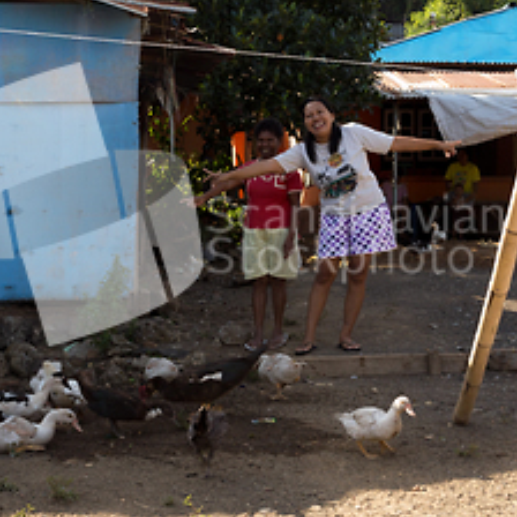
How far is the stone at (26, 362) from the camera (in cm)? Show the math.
Edge pixels: (6, 358), (43, 358)
True size ≈ 26.3 cm
Size in pixels = 43 - 6 = 37 px
Focal length ≈ 830 px
Depth = focal length × true size / size in pixels = 830 × 26.3 / 37 = 590.0 cm
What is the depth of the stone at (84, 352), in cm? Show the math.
Edge pixels: (64, 358), (98, 345)
True size ≈ 27.6 cm
Size in pixels = √((98 - 64)² + (358 - 345)²) = 36 px
Depth = focal length × true size / size in pixels = 830 × 27.6 / 36 = 636.3 cm
